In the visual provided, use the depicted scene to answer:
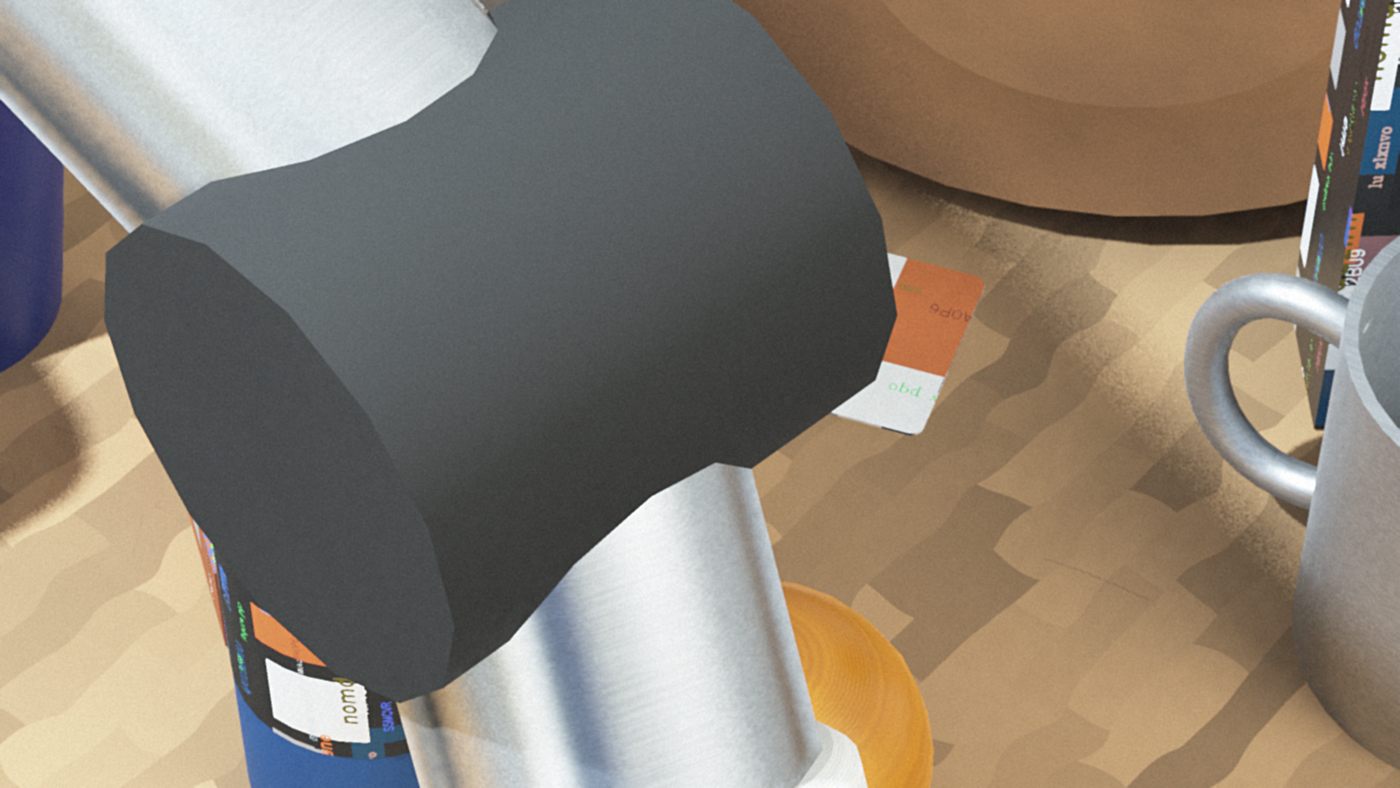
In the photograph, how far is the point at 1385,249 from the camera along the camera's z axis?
0.800 metres

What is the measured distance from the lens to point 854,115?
0.941 m

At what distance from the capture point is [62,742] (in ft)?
2.726

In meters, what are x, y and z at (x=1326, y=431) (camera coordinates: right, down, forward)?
(0.133, 0.008, 0.805)

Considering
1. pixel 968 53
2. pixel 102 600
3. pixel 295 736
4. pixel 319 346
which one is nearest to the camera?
pixel 319 346

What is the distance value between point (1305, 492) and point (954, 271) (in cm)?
11.9

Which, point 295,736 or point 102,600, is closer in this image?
point 295,736

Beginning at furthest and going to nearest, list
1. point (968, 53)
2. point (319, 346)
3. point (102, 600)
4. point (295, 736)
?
point (968, 53)
point (102, 600)
point (295, 736)
point (319, 346)

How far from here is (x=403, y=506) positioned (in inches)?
18.68

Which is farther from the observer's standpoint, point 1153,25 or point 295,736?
point 1153,25

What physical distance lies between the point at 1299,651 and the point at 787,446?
129 millimetres

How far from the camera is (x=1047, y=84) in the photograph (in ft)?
3.162

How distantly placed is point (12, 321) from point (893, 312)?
1.376ft

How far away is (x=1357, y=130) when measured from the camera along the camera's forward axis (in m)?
0.828

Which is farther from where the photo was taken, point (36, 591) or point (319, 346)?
point (36, 591)

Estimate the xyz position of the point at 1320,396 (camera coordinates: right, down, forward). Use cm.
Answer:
(14.4, 0.1, 88.1)

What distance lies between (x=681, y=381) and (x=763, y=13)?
484 millimetres

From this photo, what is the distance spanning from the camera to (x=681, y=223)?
49.2 centimetres

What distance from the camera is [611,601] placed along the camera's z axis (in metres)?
0.500

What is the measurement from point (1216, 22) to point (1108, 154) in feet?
0.214

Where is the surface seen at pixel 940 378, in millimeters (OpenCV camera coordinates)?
(57, -4, 901)

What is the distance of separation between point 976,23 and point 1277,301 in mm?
193

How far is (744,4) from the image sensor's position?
96.9cm
